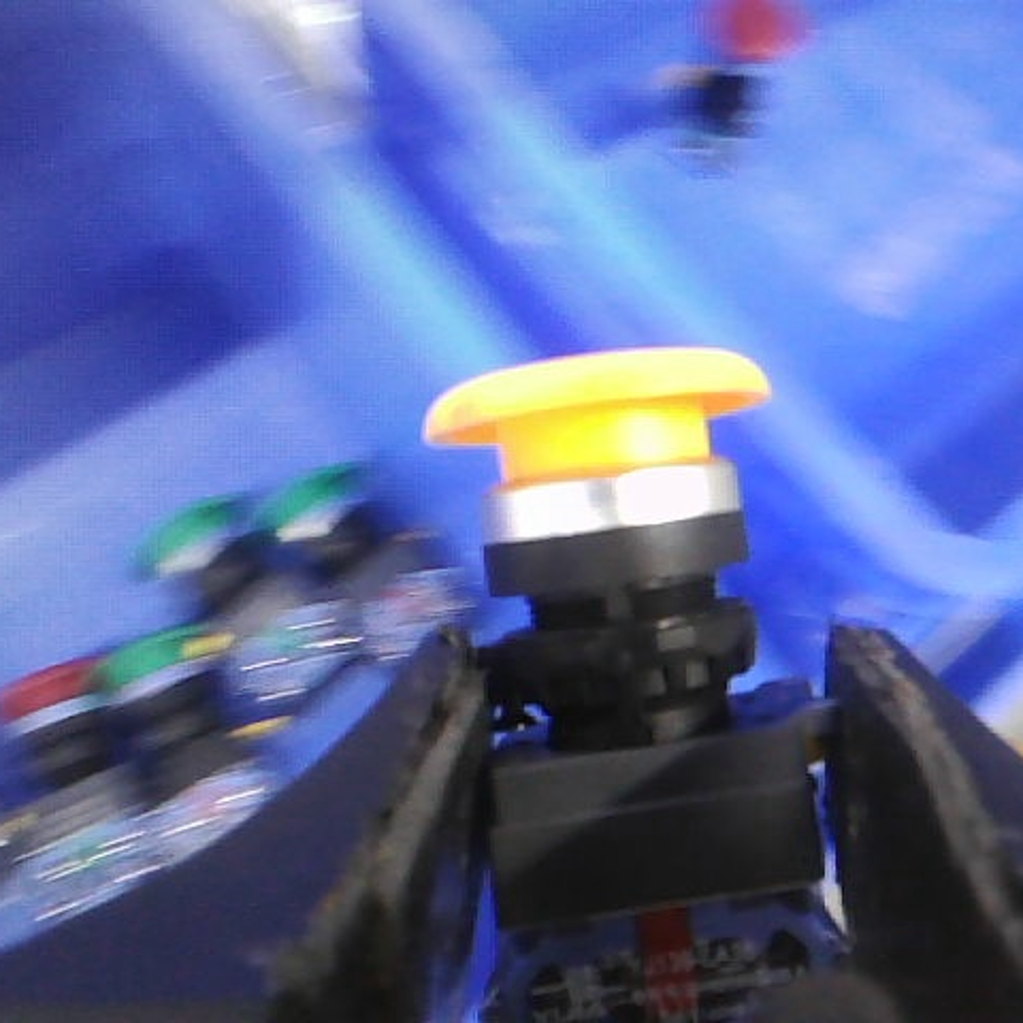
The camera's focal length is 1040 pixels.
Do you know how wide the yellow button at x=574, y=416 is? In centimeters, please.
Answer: 1.1
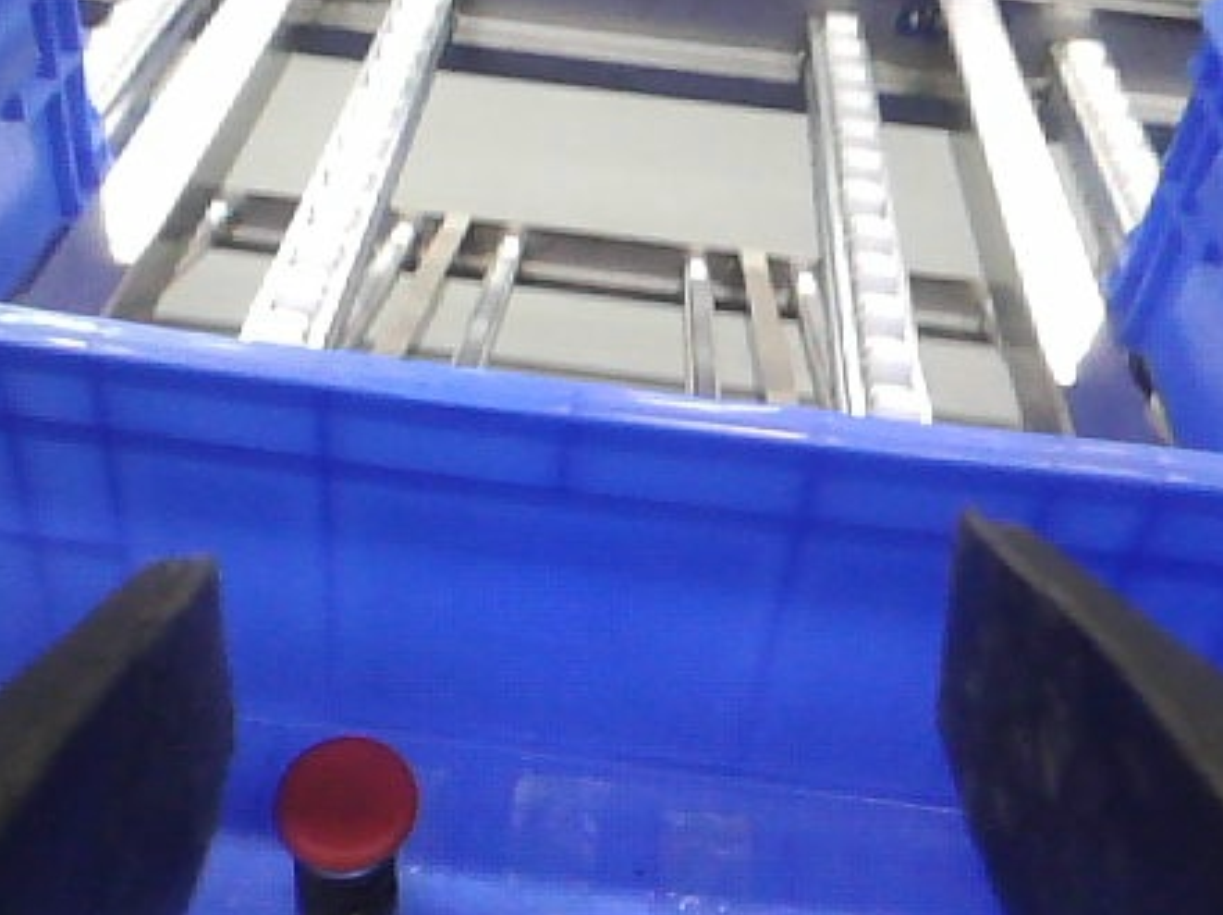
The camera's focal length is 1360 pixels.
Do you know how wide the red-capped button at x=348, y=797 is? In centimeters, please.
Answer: 3.8
